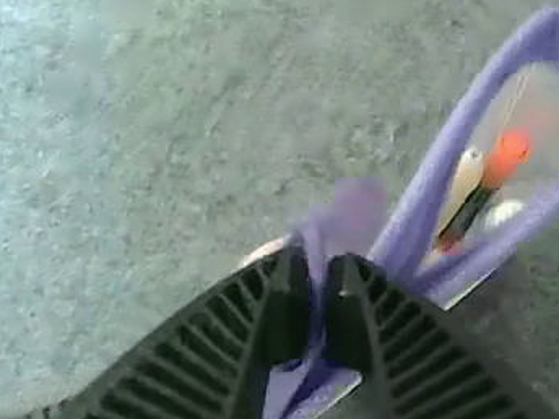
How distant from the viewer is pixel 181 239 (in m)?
0.384

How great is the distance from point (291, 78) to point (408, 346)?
0.958 feet

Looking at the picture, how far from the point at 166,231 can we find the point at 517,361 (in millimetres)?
185

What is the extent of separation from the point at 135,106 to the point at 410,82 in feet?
0.503

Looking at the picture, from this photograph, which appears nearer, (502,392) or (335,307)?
(502,392)

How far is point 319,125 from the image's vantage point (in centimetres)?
37.1

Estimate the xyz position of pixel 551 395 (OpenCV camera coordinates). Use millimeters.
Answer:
(114, 79, 305)

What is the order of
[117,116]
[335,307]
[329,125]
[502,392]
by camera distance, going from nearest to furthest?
[502,392], [335,307], [329,125], [117,116]

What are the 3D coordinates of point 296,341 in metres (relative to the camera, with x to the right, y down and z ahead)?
(0.003, 0.022, 0.123)

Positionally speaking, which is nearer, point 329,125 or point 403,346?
point 403,346

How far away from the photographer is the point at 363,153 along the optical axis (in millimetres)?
359

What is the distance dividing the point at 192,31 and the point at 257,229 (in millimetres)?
122

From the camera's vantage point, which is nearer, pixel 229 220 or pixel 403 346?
pixel 403 346

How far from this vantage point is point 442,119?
1.140 feet

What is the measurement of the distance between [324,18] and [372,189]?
9.9 centimetres

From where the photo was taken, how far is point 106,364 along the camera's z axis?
382mm

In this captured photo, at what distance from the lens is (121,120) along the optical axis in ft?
1.359

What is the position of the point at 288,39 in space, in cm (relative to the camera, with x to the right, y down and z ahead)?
(0.4, -9.1, 38.8)

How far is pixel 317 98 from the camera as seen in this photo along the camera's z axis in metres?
0.375

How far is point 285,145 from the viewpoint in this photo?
1.232ft

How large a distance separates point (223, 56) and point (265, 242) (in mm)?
108

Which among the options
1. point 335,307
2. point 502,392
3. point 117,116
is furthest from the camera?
point 117,116

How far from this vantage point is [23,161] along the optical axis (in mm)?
431
